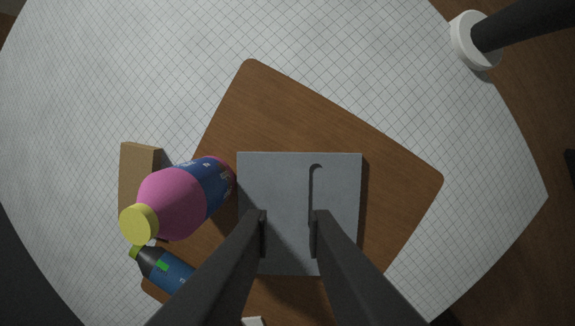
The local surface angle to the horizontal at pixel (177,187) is 60 degrees.
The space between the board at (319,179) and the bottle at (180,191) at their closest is 0.6cm.
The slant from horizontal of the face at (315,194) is 0 degrees.
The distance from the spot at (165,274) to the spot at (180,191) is 18.2cm.
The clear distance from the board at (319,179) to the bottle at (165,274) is 5.3cm.
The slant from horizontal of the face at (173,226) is 60 degrees.
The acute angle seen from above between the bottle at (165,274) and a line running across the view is 31 degrees.
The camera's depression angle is 82 degrees.
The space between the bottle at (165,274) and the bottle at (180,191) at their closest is 9.0cm.
